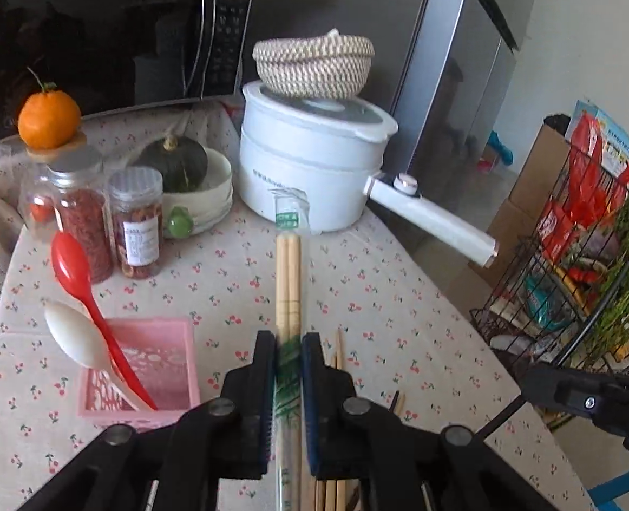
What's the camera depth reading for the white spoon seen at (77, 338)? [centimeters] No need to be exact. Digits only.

16

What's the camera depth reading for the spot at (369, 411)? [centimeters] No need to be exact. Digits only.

8

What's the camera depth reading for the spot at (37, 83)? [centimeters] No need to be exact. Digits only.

29

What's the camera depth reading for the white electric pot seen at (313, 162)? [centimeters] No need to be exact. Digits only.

42

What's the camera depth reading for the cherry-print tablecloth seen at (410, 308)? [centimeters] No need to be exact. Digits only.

44

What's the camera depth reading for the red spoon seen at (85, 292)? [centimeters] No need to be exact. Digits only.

18

